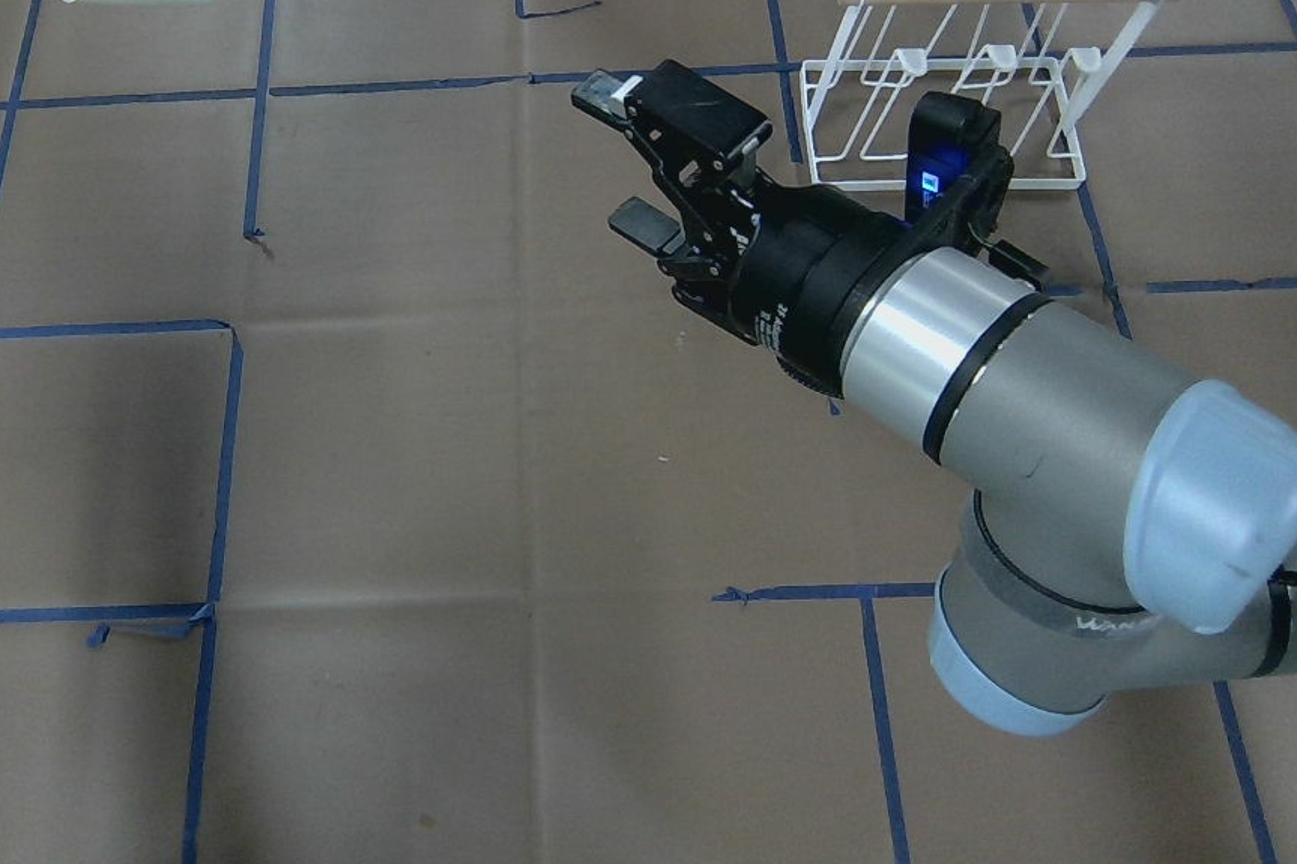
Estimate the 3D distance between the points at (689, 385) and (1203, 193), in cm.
48.1
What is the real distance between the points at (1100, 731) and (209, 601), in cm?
64.8
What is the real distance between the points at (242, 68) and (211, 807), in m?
0.644
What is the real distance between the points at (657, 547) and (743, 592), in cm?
7.0
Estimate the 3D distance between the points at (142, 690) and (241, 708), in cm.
7.6
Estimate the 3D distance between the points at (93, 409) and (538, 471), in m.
0.372
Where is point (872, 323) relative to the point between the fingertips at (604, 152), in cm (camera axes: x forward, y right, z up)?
-13.3, 8.9, -8.8
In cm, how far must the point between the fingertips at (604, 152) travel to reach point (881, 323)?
18.6
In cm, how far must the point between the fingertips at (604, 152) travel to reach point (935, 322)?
20.1
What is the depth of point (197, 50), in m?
1.023
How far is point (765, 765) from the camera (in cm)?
73.2
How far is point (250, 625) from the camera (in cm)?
79.0
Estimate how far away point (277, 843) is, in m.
0.726
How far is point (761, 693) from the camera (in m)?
0.746
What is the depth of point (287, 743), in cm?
75.3
